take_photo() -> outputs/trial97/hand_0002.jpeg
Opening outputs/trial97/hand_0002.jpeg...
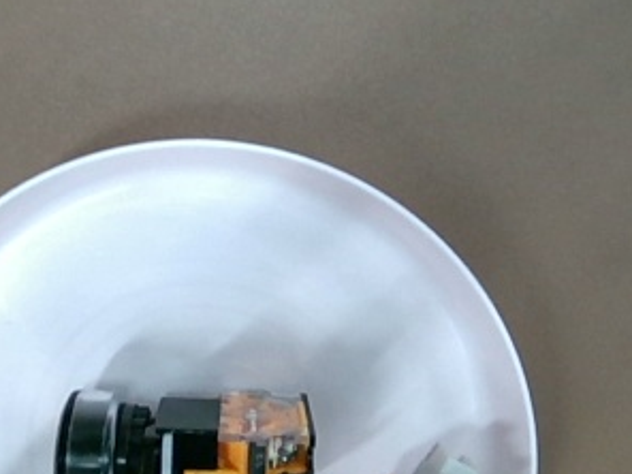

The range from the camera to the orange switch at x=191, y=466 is 21 cm.
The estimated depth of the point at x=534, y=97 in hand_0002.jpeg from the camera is 24 cm.
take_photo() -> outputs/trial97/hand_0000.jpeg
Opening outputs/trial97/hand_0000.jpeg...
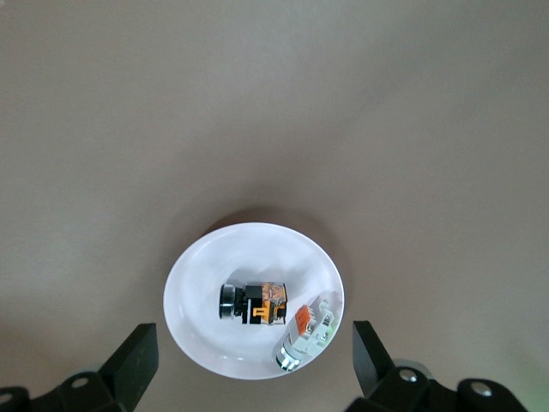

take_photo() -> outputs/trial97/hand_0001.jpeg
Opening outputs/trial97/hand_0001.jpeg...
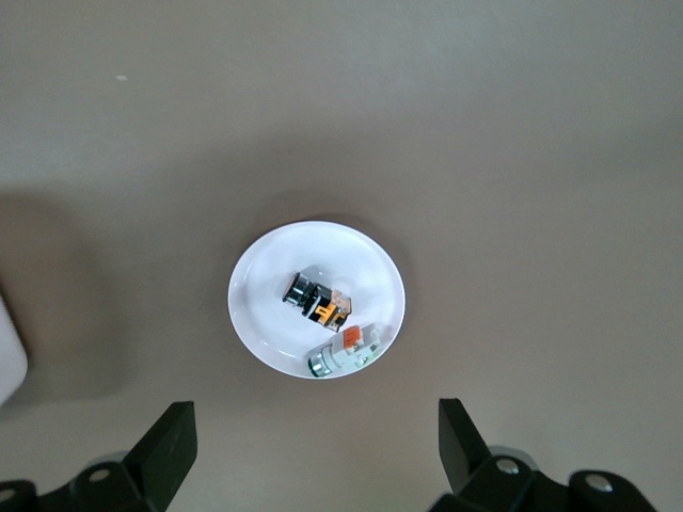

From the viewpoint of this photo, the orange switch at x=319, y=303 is 41 cm away.
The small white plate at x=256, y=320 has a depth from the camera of 45 cm.
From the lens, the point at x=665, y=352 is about 47 cm away.
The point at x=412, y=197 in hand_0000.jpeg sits 34 cm from the camera.
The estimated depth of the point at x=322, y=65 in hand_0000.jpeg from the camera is 30 cm.
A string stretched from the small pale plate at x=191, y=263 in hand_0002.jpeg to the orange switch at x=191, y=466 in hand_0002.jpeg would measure 6 cm.
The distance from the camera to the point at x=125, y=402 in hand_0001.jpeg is 50 cm.
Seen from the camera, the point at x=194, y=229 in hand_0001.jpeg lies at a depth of 42 cm.
